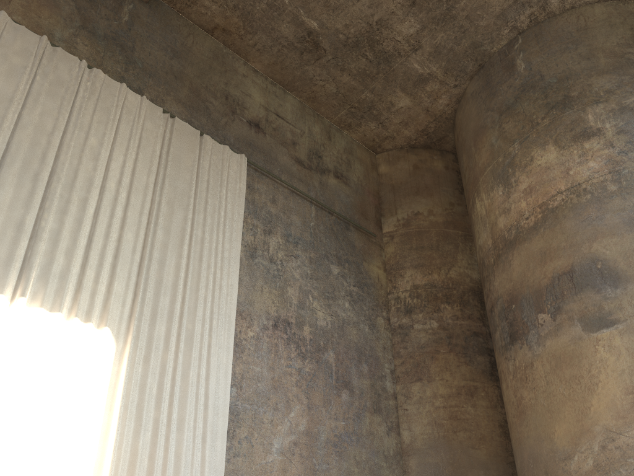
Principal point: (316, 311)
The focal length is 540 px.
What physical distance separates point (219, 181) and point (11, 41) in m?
3.51

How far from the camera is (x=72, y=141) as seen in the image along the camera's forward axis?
7.60 metres

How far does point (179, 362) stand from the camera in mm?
7525

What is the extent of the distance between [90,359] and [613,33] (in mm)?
10646

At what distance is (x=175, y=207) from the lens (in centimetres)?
847

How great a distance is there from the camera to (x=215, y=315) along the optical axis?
820 cm

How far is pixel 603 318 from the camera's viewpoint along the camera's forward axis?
7905mm

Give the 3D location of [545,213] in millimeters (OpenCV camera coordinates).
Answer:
(3877, -1666, 9247)

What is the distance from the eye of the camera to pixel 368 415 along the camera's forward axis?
996 centimetres

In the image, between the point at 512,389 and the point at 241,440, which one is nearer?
the point at 241,440

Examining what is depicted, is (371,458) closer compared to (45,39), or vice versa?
(45,39)

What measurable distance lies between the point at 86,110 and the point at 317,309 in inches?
196

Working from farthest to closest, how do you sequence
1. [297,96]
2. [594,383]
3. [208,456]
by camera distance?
[297,96] > [594,383] > [208,456]

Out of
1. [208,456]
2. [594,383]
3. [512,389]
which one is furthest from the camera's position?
[512,389]

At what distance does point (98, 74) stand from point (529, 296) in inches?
305

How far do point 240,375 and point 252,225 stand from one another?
2.93 meters

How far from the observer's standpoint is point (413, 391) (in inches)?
421

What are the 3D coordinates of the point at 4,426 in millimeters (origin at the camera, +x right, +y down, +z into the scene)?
(-3303, 1207, 5743)

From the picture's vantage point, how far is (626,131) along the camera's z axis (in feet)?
29.5

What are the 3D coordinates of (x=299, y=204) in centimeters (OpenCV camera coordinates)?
(-34, -217, 1099)

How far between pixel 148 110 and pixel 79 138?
151cm

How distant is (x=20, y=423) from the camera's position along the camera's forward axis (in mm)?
5859

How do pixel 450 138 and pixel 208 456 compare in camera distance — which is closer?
pixel 208 456
